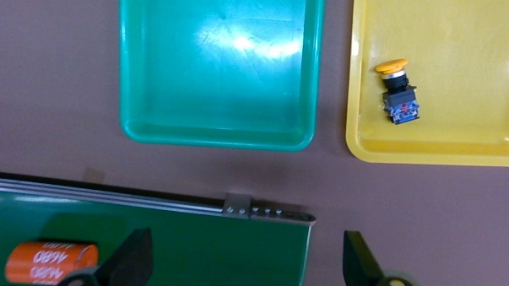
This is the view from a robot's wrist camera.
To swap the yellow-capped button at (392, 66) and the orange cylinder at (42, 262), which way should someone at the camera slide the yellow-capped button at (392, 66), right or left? Left
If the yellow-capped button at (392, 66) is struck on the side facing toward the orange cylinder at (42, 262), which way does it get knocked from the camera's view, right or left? Right
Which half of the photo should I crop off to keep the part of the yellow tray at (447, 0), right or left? Left
